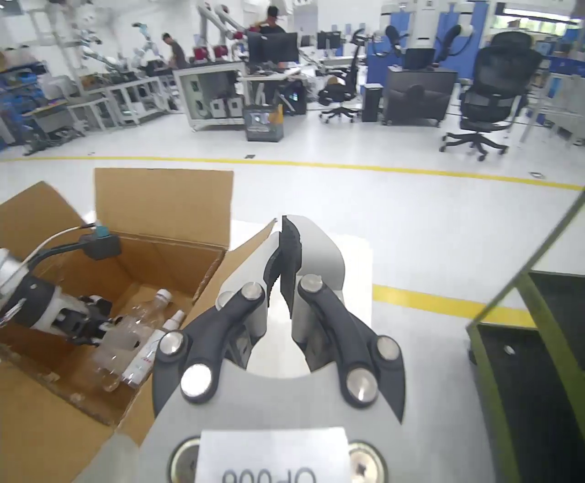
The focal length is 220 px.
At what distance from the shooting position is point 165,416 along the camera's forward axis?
0.168 feet

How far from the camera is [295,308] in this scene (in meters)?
0.09

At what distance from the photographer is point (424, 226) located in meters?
1.34

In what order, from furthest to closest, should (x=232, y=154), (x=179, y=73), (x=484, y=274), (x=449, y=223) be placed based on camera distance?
(x=179, y=73), (x=232, y=154), (x=449, y=223), (x=484, y=274)

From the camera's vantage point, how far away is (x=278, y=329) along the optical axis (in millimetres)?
404

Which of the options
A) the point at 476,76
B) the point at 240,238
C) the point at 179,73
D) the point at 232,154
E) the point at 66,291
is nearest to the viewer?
the point at 66,291

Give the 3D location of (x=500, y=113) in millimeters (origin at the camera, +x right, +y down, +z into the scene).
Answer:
(2061, -1136, 1823)

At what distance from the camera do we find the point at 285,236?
0.378 ft

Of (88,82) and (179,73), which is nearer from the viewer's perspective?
(179,73)

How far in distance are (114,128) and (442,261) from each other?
18.649 feet

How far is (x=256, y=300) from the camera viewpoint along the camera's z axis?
0.268 feet

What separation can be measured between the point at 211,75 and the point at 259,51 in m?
0.83

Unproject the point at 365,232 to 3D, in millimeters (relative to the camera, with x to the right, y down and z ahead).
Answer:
(521, -14, 1354)

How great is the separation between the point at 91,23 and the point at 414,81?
6137mm

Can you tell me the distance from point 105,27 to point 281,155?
16.909 ft

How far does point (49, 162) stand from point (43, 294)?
4.59 meters

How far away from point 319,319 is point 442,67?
13.413 ft

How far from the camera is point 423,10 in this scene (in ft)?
7.70

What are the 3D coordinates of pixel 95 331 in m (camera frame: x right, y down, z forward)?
(-0.230, 0.121, 0.264)

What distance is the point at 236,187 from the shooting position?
6.566 ft

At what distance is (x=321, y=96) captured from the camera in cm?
341.4

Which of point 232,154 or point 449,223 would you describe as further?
point 232,154

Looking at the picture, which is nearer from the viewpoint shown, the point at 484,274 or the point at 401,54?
the point at 484,274
